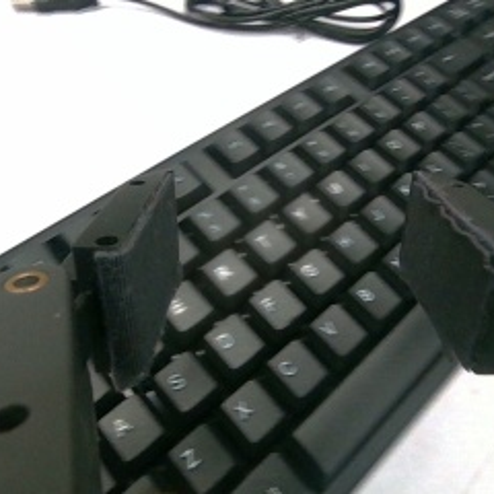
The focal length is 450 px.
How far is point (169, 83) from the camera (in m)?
0.225
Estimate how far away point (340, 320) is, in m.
0.147
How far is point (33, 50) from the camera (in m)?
0.227
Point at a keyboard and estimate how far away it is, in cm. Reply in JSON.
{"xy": [492, 97], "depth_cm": 21.6}
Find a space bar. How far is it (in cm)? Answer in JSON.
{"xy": [342, 422], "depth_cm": 13.2}
